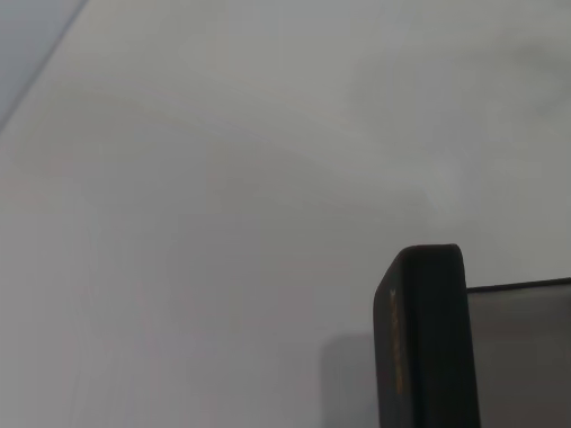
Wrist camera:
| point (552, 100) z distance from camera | 12.7 in |
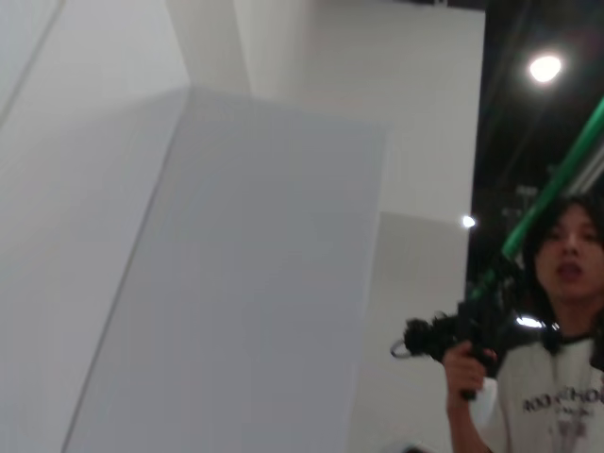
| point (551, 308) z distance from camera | 44.3 in |
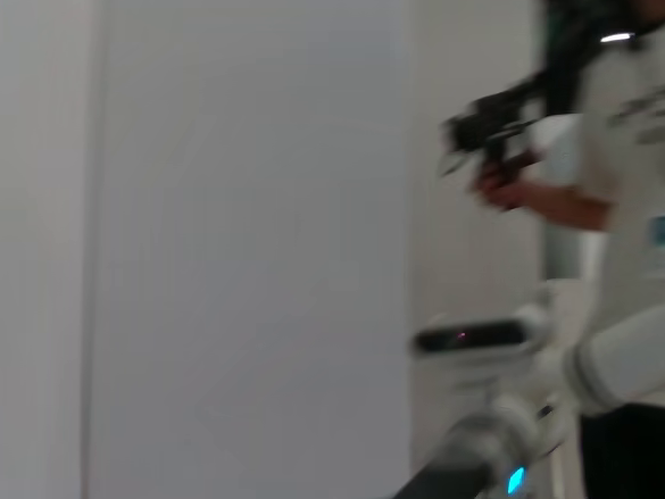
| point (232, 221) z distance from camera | 33.1 in |
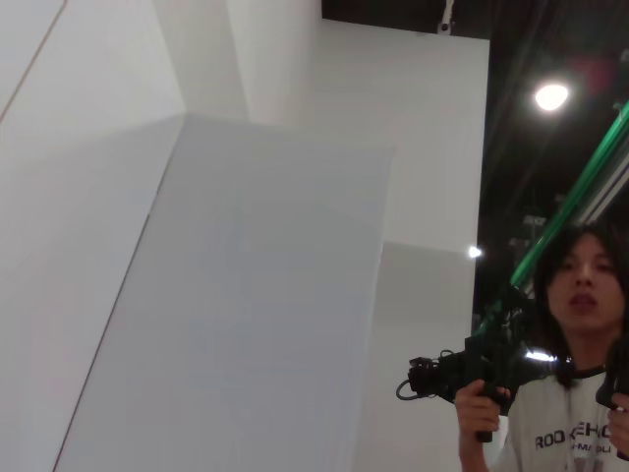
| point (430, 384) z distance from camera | 40.8 in |
